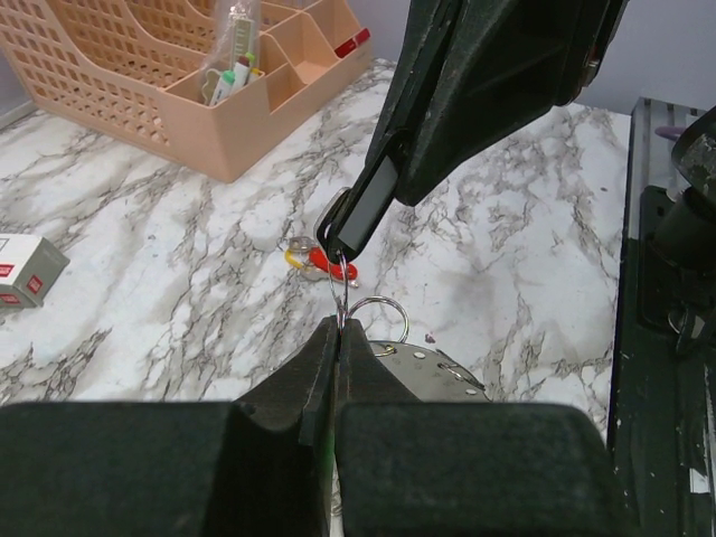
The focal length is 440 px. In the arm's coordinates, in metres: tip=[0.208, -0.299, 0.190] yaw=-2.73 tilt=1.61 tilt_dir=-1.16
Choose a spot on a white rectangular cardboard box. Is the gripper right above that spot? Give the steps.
White rectangular cardboard box: at (30, 263)
Spot straight below the gripper: (347, 488)
Error right in the picture ≈ -0.260 m
Error up in the picture ≈ 0.157 m
Picture right, in the arm's axes = (cos(yaw), sin(yaw)) = (cos(-2.73), sin(-2.73)) = (-0.916, -0.400)
Picture up, in the arm's axes = (-sin(yaw), cos(yaw)) = (0.400, -0.916)
Move = error right · picture right + error up · picture up = -0.260 · (-0.916, -0.400) + 0.157 · (0.400, -0.916) = (0.301, -0.040) m
Target = tip + move = (0.208, -0.299) + (0.301, -0.040) = (0.509, -0.339) m
Length of the move = √(0.301² + (-0.040)²) = 0.304 m
Lined up (within 0.02 m)? 0.304 ≥ 0.02, so no
